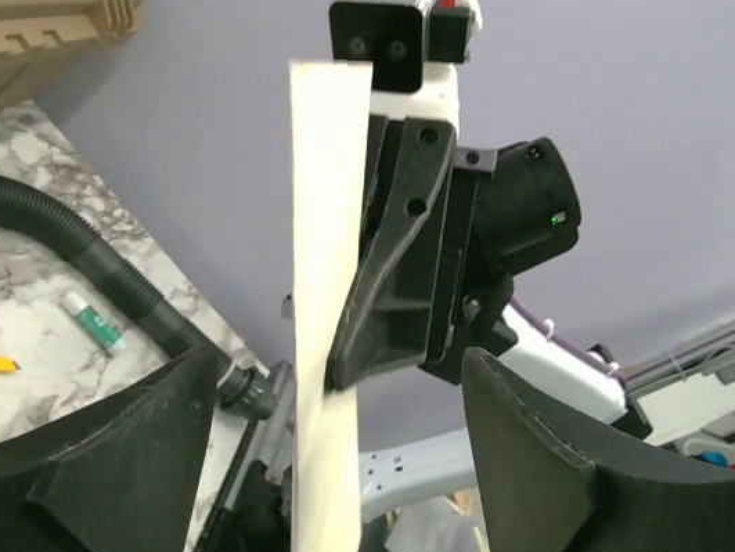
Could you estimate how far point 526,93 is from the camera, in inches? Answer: 26.0 inches.
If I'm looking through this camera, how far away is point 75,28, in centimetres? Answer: 50.5 centimetres.
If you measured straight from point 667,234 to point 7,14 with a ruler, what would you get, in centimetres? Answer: 75.6 centimetres.
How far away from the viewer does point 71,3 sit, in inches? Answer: 19.3 inches.
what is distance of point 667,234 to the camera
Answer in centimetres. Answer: 71.9 centimetres.
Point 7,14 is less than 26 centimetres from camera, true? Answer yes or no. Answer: No.
